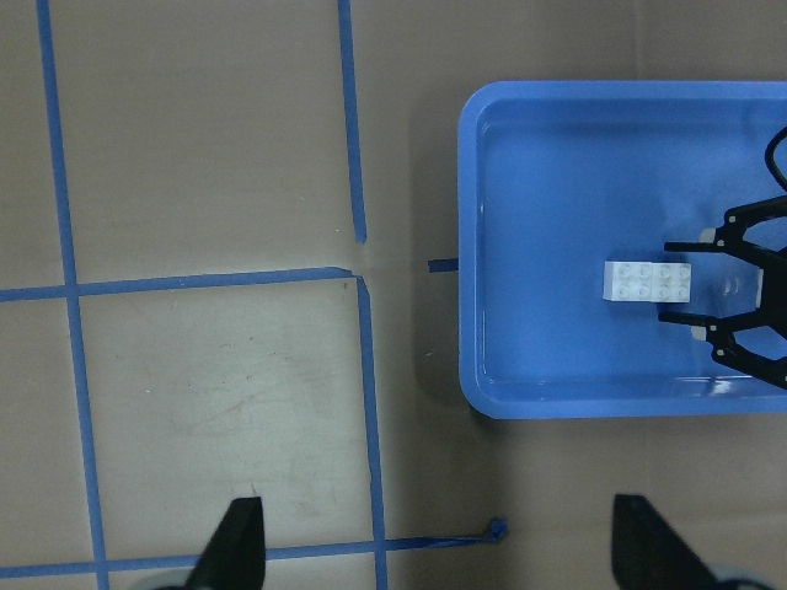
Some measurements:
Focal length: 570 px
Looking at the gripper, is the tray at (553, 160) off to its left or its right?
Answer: Right
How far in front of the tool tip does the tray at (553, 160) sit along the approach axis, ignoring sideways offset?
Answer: About 33.0 cm
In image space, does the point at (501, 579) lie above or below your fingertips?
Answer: Below
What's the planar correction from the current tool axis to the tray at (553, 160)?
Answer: 11.8 cm right, then 13.8 cm up
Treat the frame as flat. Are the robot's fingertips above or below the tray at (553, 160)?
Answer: Below
